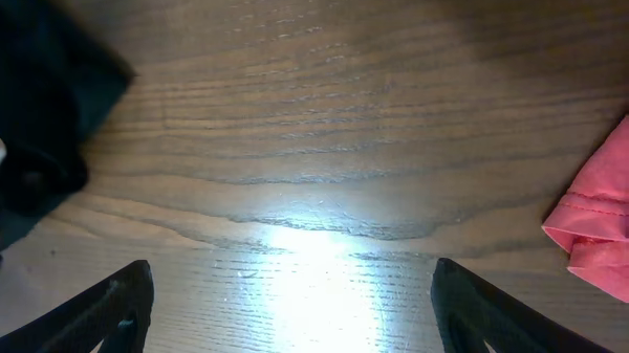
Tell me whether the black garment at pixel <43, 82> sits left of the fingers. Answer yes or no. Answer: Yes.
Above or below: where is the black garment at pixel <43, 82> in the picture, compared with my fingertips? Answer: Above.
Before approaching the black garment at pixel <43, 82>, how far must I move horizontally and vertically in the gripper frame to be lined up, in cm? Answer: Left: 17.6 centimetres, then up: 2.4 centimetres.
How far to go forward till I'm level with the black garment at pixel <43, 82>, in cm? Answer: 16.8 centimetres.
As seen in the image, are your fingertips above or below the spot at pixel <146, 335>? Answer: Above.
